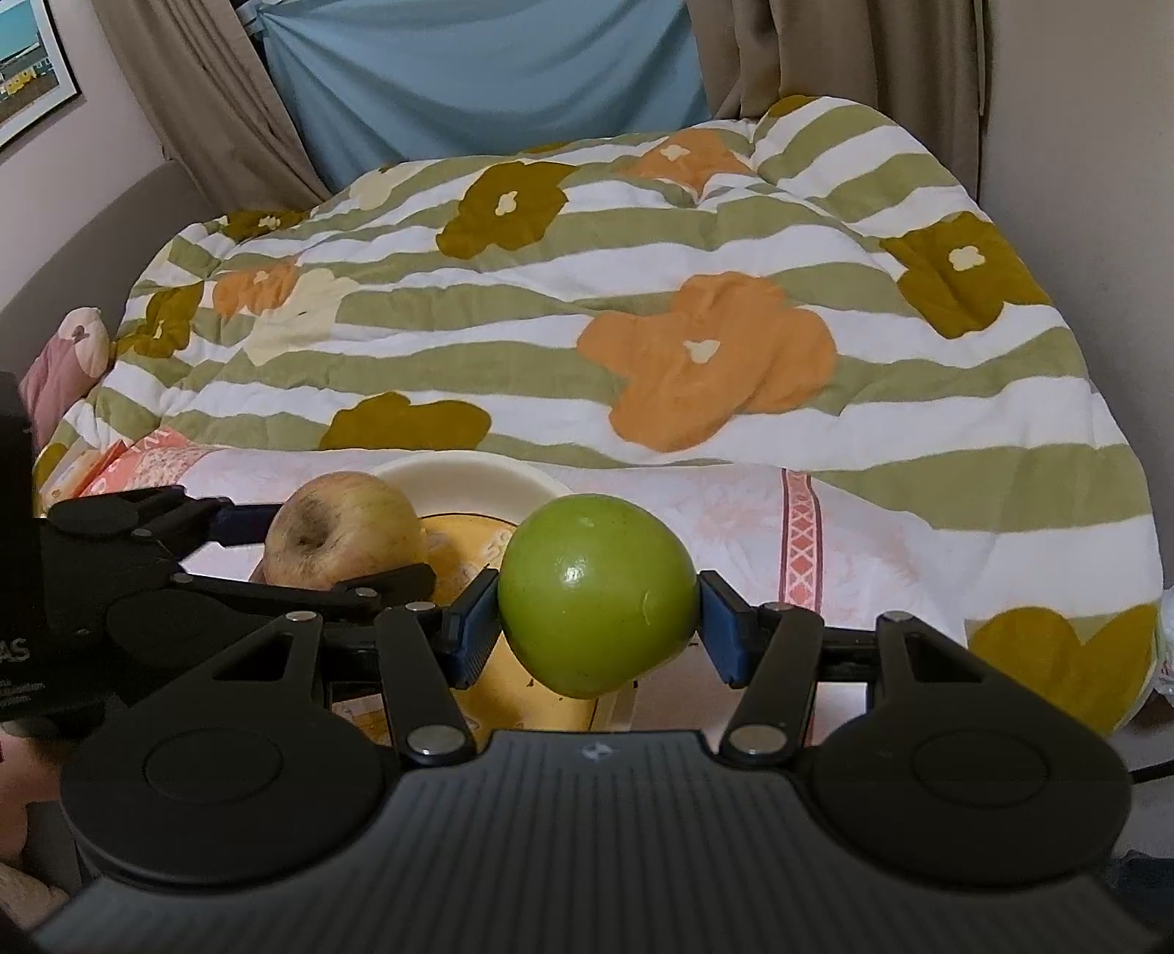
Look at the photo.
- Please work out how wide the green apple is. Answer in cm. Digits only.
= 4.7
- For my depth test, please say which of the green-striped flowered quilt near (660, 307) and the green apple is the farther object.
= green-striped flowered quilt
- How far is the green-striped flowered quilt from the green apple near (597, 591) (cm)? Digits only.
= 55.8
